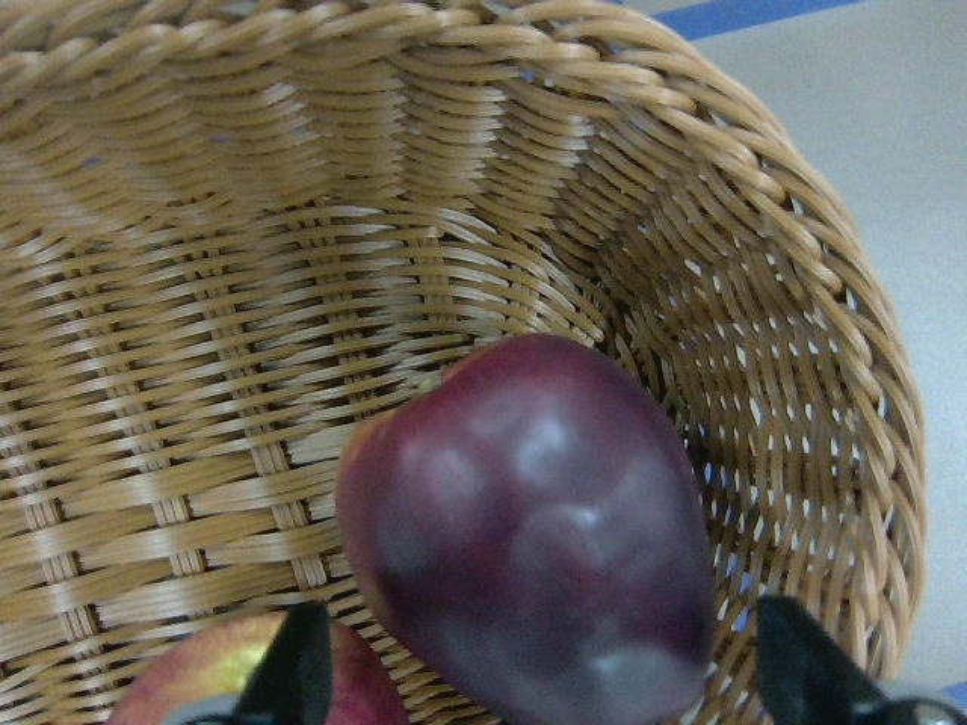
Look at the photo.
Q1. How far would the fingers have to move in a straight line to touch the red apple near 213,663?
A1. approx 8.3 centimeters

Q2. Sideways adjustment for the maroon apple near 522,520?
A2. 0.5 centimeters to the left, roughly.

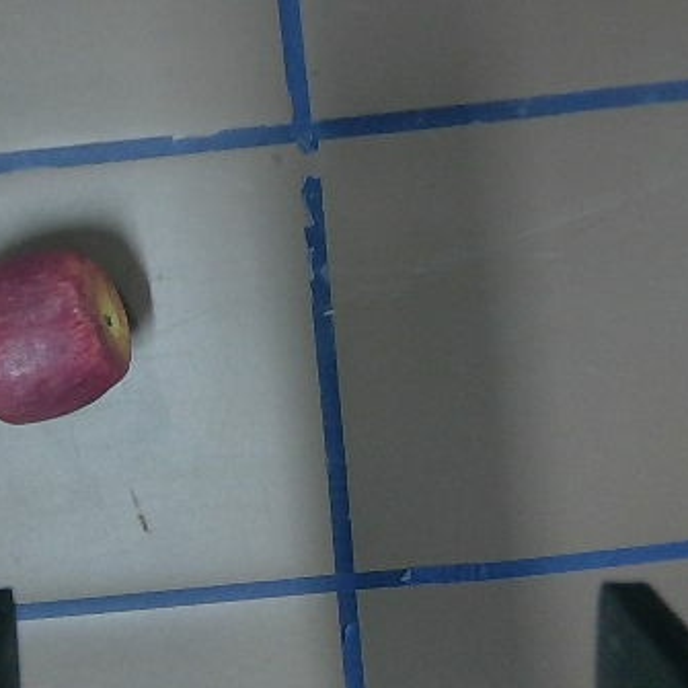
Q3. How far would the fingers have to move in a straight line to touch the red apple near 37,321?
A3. approx 26.7 centimeters

